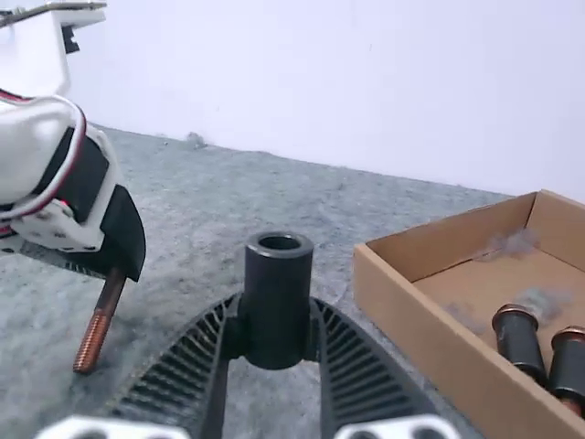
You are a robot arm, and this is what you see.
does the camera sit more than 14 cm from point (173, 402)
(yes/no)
No
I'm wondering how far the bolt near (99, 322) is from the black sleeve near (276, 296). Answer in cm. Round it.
13 cm
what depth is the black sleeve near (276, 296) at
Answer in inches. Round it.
4 in
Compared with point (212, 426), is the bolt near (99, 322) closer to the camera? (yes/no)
No
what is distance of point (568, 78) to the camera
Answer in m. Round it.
0.33 m
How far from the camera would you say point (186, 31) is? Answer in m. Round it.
0.46 m
